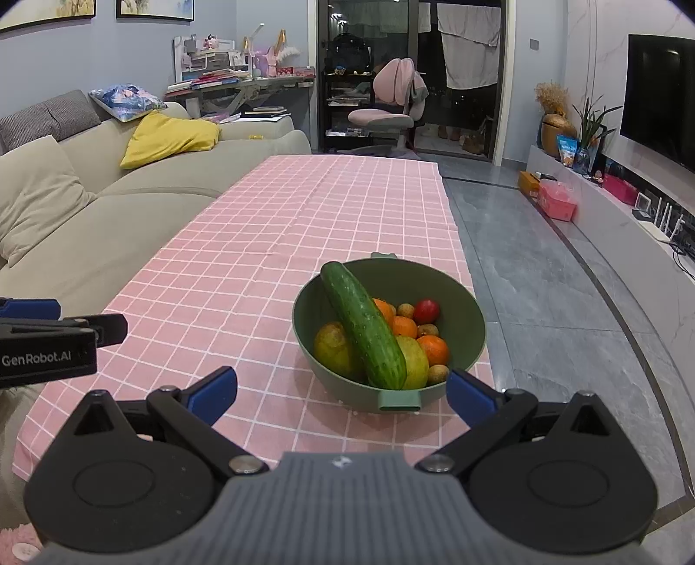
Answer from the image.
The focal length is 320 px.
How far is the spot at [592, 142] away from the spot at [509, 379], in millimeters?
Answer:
About 1950 mm
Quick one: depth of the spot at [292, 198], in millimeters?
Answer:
About 755 mm
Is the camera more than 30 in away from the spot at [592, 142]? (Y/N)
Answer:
Y
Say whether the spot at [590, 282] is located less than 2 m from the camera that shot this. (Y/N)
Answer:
Y
